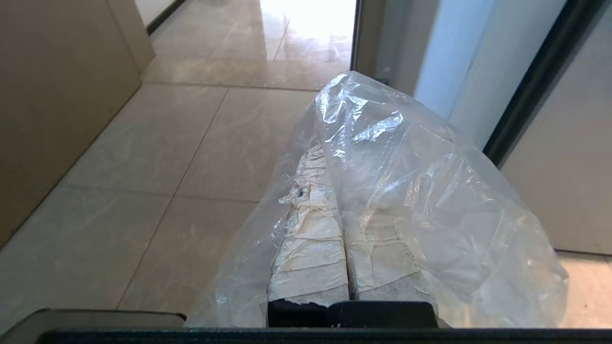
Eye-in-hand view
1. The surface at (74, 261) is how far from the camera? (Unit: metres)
0.817 m
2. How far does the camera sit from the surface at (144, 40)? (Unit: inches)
57.2 in
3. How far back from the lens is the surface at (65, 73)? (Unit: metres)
0.995 m
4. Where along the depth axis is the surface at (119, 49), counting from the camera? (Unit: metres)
1.238 m
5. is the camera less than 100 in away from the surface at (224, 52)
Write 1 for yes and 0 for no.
1
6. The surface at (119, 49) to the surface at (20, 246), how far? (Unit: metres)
0.804 m
